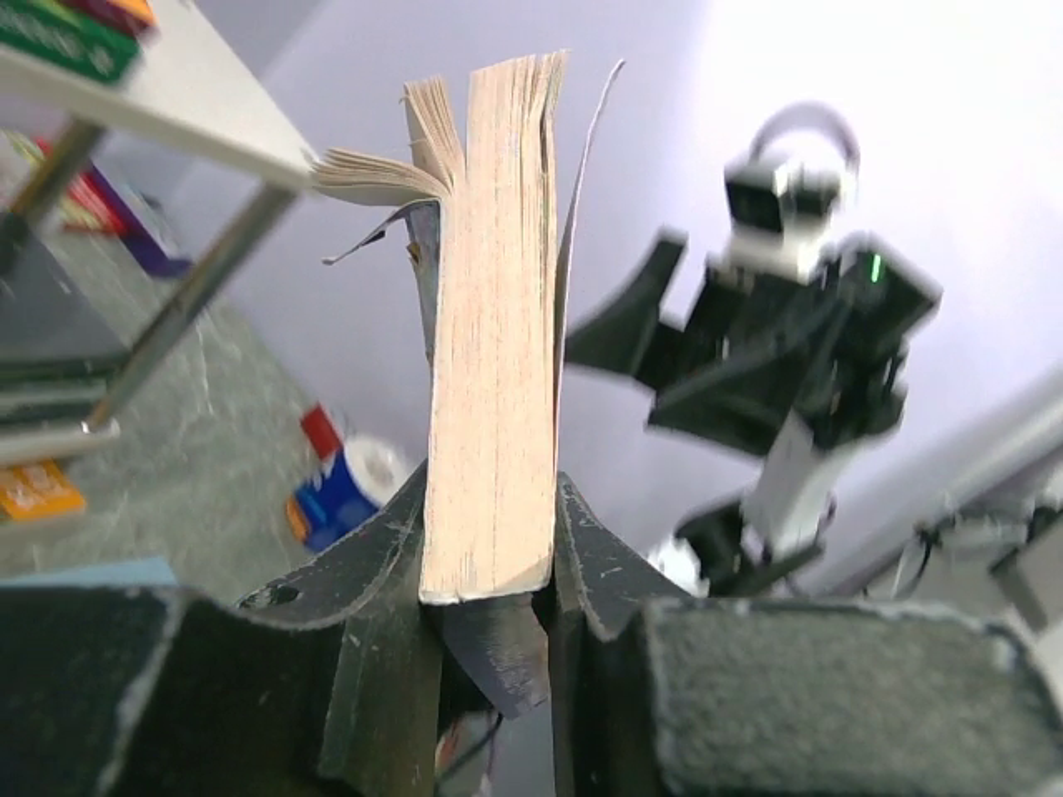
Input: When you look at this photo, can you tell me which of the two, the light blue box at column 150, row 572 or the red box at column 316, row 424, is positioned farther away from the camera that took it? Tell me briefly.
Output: the red box
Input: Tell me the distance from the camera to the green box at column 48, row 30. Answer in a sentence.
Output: It's about 9.7 inches away.
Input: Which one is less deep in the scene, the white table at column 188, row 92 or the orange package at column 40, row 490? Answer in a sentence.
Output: The nearer one is the white table.
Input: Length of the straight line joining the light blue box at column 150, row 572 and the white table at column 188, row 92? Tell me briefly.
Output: Best guess: 15.4 inches.
